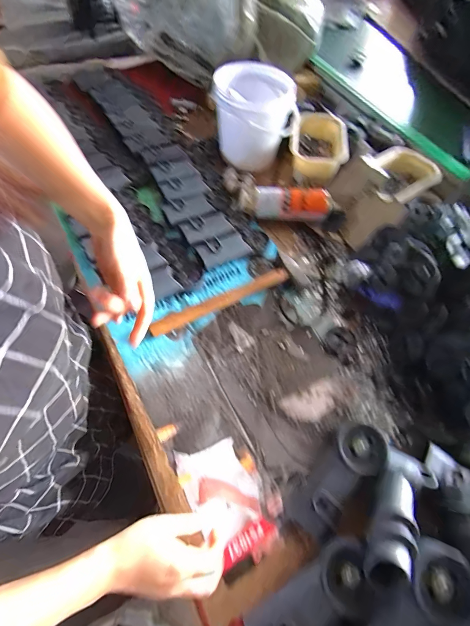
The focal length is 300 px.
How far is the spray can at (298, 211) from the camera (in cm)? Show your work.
Endpoints: (253, 198), (345, 214)
Actual size ≈ 20.6 cm
Size in the image = √((345 − 253)² + (214 − 198)²) = 93 px
Distance from the camera = focal length × actual size / size in the image = 300 × 20.6 / 93 = 66.5 cm
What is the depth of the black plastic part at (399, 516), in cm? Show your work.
Endpoints: (414, 457), (379, 586)
Actual size ≈ 16.1 cm
Size in the image = √((414 − 379)² + (586 − 457)²) = 134 px
Distance from the camera = focal length × actual size / size in the image = 300 × 16.1 / 134 = 36.0 cm
